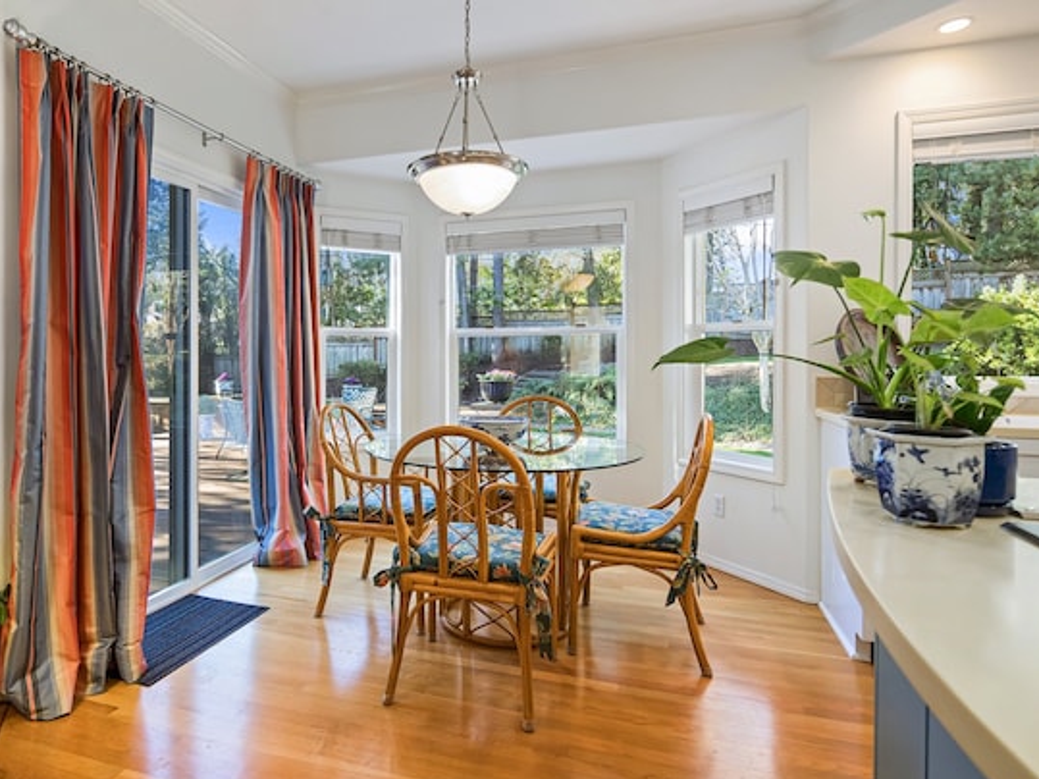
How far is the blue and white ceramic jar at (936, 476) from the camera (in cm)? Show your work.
Endpoints: (874, 475), (984, 475)
Physical size ≈ 17.4 cm
Size in the image = 984 - 874 = 110 px
Focal length ≈ 660 px
Depth = focal length × physical size / size in the image = 660 × 17.4 / 110 = 104.4 cm
